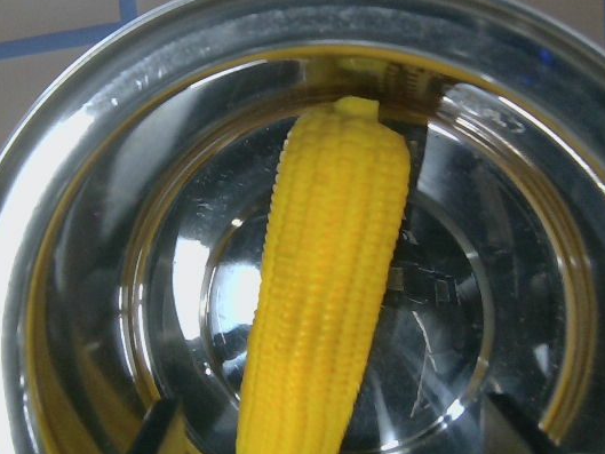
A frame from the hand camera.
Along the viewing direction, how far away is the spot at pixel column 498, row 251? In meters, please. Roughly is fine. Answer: The spot at pixel column 498, row 251 sits about 0.23 m away.
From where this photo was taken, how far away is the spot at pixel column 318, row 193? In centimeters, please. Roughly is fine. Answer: 20 cm.
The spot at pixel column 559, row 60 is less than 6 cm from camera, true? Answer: No.
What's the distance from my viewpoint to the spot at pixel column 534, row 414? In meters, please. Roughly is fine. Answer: The spot at pixel column 534, row 414 sits about 0.21 m away.
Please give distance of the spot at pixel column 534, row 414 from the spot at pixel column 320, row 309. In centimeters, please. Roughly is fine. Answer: About 9 cm.
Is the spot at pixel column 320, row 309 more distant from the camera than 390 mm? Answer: No.
